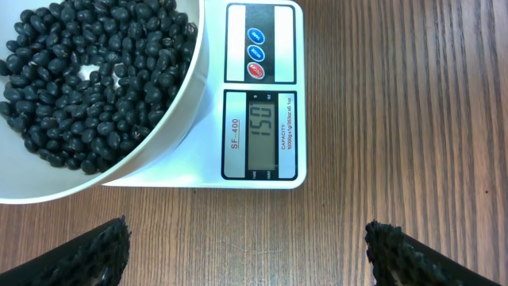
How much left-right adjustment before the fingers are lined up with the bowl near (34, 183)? Laterally, the bowl lies away from the gripper tips by 0.119 metres left.
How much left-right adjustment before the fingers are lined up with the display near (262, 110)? Laterally, the display lies away from the gripper tips by 0.007 metres right.
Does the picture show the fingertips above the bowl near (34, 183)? No.
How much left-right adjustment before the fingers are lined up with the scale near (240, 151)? Laterally, the scale lies away from the gripper tips by 0.009 metres left.
